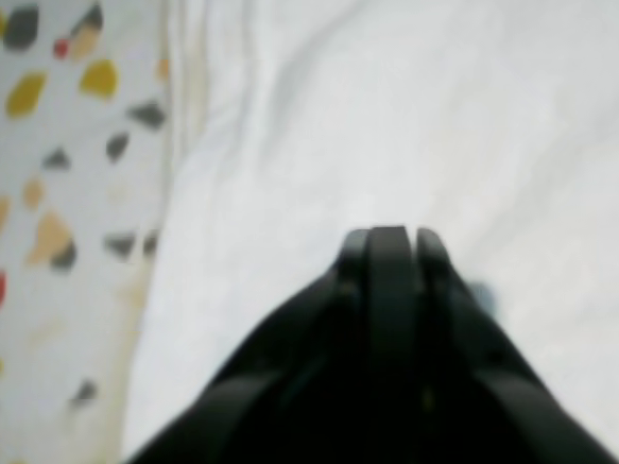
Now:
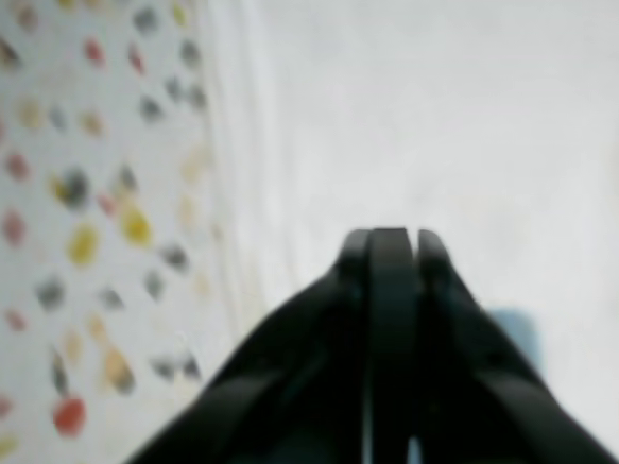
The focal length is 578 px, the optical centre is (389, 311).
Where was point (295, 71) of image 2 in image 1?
out of view
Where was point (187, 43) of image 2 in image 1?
out of view
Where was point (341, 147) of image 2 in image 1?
out of view
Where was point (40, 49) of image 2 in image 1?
out of view
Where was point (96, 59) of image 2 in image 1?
out of view
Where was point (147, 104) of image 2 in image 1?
out of view
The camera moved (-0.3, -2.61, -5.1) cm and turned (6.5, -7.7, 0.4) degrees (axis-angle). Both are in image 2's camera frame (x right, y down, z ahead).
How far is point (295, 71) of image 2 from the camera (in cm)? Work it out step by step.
In image 1: out of view, so can't triangulate
Depth by eye ≈ 18.7 cm
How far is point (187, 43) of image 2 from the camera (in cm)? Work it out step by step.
In image 1: out of view, so can't triangulate
Depth by eye ≈ 20.7 cm
